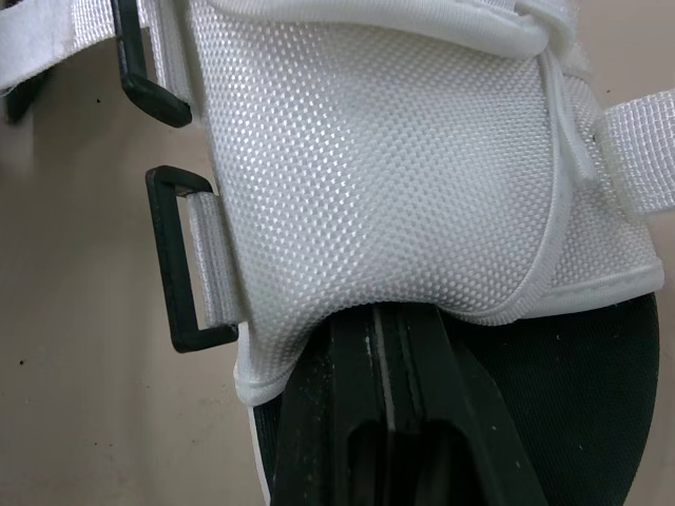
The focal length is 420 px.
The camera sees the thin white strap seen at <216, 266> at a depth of 7 centimetres.
